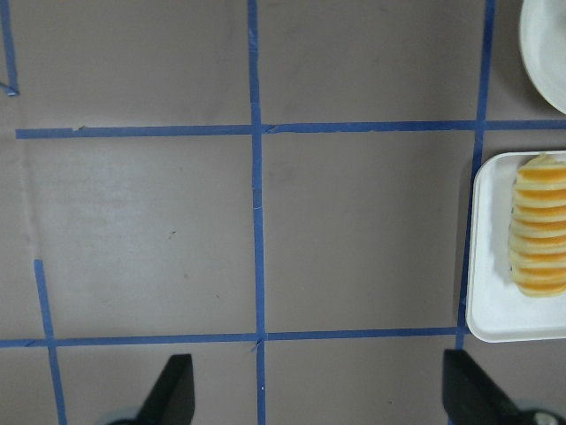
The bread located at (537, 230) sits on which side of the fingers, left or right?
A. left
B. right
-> B. right
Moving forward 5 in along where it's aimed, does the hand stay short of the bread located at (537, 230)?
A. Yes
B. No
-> A. Yes
